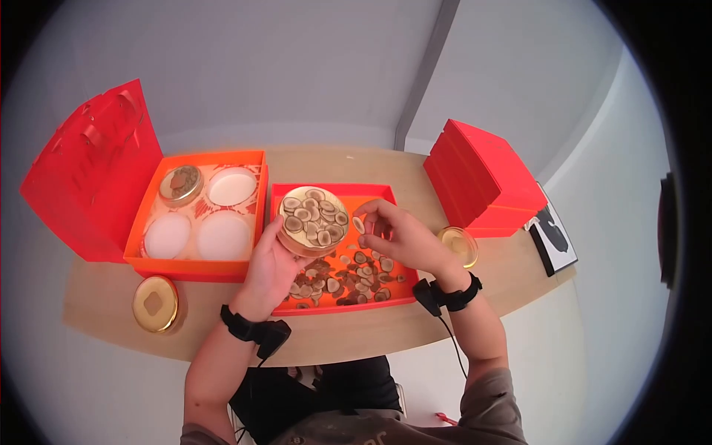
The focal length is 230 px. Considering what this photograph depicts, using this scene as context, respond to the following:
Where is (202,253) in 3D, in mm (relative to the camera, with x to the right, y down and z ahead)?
(-249, 44, 398)

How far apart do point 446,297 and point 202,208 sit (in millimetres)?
486

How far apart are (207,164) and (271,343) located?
442mm

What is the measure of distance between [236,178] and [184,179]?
13.0cm

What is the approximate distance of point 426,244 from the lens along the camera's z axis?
28.5 centimetres

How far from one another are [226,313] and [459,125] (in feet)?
2.327

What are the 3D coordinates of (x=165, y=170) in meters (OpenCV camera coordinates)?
(-0.407, -0.151, 0.445)

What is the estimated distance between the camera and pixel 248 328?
292 mm

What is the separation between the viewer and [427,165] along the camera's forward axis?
669 millimetres

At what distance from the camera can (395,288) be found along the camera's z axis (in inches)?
17.91

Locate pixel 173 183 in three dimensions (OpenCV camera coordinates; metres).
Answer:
(-0.364, -0.110, 0.433)

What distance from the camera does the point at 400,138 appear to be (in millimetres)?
1230

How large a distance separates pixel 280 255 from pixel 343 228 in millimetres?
110

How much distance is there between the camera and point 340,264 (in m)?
0.468

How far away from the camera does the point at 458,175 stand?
0.525 m

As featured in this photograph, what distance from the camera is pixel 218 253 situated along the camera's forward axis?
40.6 cm

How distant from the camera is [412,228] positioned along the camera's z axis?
0.290 meters
